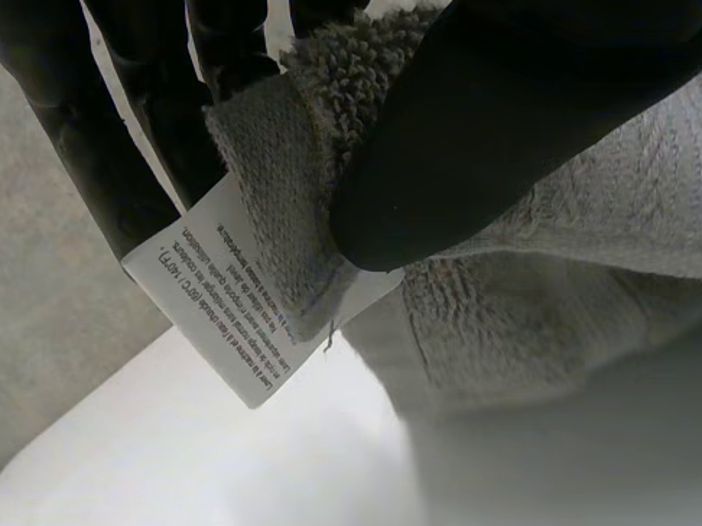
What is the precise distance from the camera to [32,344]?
0.65 metres

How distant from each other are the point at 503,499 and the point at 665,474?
7.0 centimetres

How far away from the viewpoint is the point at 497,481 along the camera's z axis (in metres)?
0.28

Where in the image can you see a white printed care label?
(228, 309)

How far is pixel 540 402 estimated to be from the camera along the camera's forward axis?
12.00 inches

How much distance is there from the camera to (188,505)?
39.5cm

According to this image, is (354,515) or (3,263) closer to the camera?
(354,515)

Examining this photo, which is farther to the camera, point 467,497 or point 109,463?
point 109,463

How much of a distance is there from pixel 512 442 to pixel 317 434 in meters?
0.14

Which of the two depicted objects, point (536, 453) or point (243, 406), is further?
point (243, 406)

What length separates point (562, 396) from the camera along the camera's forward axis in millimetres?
302

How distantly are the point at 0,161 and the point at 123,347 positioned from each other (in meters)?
0.26

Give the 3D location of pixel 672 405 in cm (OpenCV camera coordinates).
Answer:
(14.9, 6.6, 27.2)

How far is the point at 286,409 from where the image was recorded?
0.43 m

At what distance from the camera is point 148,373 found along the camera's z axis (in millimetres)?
629

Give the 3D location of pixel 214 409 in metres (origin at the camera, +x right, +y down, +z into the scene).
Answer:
(-0.119, 0.128, 0.483)

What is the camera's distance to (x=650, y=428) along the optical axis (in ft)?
0.88

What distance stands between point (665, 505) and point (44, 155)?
0.65 meters
